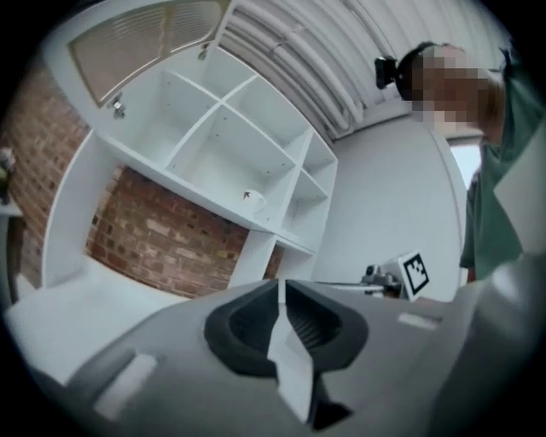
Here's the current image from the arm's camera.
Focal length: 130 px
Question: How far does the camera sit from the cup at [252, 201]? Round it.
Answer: Around 46 cm.

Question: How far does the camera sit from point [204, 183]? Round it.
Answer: Around 54 cm.

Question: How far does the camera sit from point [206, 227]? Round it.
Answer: Around 61 cm.

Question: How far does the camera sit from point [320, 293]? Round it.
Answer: Around 8 cm.

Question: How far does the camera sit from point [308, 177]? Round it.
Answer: Around 62 cm.

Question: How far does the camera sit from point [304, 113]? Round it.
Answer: Around 112 cm.

